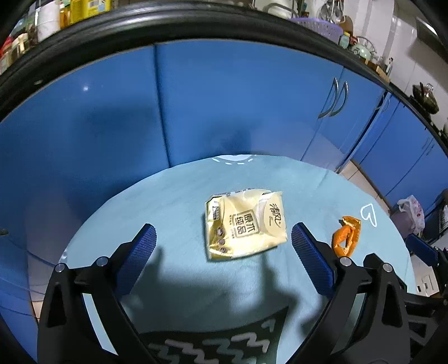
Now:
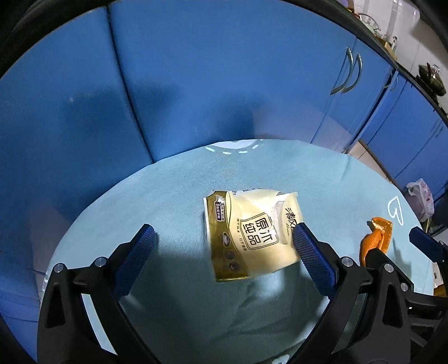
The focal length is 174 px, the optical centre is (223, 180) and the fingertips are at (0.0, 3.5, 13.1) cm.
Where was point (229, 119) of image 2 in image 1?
[231, 136]
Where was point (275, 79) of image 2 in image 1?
[268, 106]
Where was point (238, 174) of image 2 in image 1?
[236, 179]
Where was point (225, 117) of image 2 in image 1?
[228, 135]
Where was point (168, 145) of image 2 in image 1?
[182, 154]
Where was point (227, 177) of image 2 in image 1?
[227, 181]
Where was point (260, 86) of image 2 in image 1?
[256, 111]
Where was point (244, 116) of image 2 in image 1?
[244, 134]
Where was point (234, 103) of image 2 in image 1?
[234, 123]
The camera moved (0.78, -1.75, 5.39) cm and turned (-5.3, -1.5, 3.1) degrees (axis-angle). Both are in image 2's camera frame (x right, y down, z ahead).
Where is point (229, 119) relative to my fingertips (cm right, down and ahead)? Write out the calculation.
Match in image 1: (231, 136)
Lens distortion: small
With the camera's turn undone = (231, 136) rotated by (5.3, 1.5, -3.1) degrees = (233, 118)
Disparity in x = 233 - 229 = 4 px, too small to triangulate
Estimated depth ≈ 18.9 cm
Right of the camera ≈ 0.7 cm
Down from the camera ≈ -7.0 cm
Offset = (right, down, depth) - fingertips = (0.7, -7.0, 18.9) - (0.0, 3.5, 13.1) = (0.7, -10.5, 5.8) cm
Between the fingers? no
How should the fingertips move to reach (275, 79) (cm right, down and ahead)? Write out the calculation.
Match in image 1: (268, 106)
Lens distortion: too large to triangulate
Estimated depth ≈ 17.2 cm
Right of the camera ≈ 6.1 cm
Down from the camera ≈ -11.8 cm
Offset = (right, down, depth) - fingertips = (6.1, -11.8, 17.2) - (0.0, 3.5, 13.1) = (6.1, -15.3, 4.1) cm
Between the fingers? no
